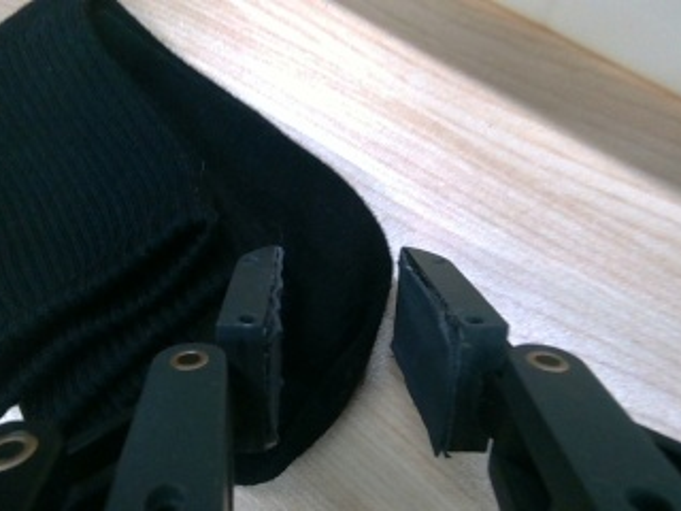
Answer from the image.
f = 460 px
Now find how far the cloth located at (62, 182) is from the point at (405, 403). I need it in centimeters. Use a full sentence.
Between the point at (405, 403) and the cloth located at (62, 182), the distance is 9.9 cm.
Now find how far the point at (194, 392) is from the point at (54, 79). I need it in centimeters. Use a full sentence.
Between the point at (54, 79) and the point at (194, 392), the distance is 10.6 cm.
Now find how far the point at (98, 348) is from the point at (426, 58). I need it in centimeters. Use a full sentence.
Between the point at (426, 58) and the point at (98, 348), the distance is 11.8 cm.
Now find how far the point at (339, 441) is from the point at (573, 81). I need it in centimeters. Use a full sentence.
Between the point at (573, 81) and the point at (339, 441), the distance is 11.6 cm.
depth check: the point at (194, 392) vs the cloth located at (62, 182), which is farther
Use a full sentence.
Out of the point at (194, 392) and the cloth located at (62, 182), the one further from the camera is the cloth located at (62, 182).
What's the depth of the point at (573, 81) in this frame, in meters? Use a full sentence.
From the lens, the point at (573, 81) is about 0.134 m away.
